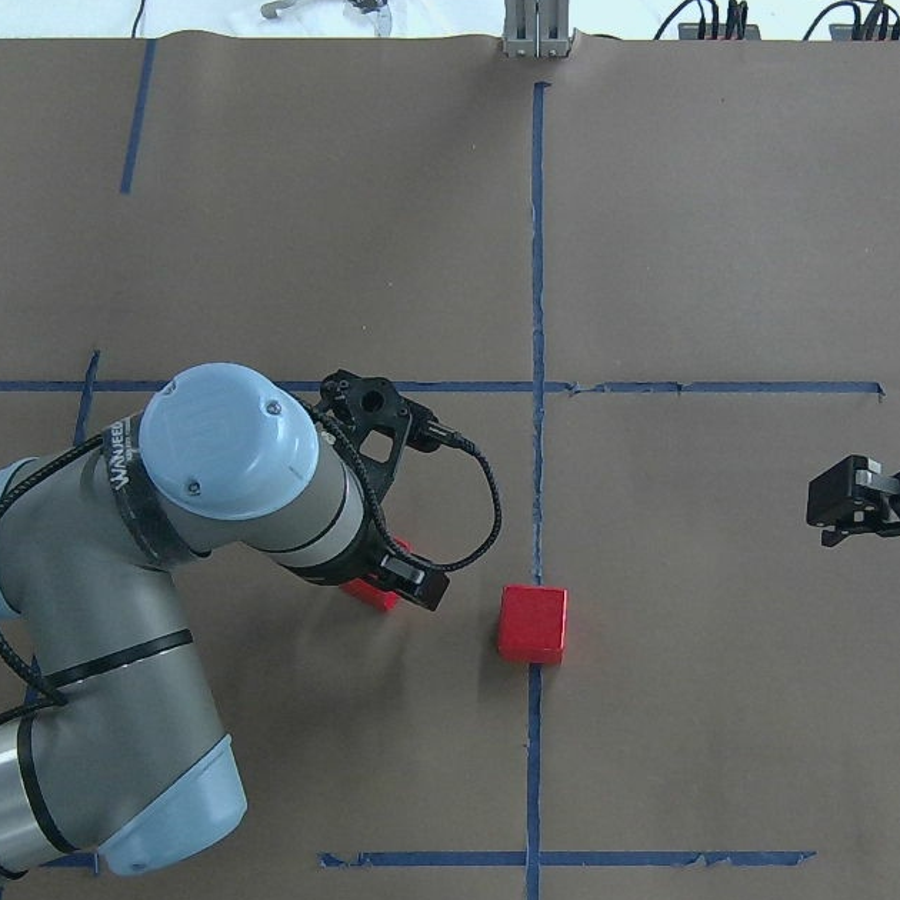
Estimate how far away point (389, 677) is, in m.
0.803
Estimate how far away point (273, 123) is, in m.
0.996
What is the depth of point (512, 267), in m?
0.941
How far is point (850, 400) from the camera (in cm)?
89.8
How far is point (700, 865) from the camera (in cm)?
75.7
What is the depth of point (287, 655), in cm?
81.2
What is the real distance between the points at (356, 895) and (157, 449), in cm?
41.4
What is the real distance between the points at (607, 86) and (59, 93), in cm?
55.8
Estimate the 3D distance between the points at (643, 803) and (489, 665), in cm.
16.3
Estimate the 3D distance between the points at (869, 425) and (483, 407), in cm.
34.4
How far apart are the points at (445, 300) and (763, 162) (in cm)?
34.5
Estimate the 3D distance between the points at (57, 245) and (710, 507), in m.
0.656
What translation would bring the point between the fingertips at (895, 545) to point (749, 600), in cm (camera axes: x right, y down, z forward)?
-6.6, 5.2, 16.3
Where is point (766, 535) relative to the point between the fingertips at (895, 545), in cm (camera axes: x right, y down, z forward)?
-4.7, -0.1, 18.8
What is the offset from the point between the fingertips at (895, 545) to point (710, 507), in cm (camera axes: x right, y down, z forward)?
-9.3, -2.4, 19.4
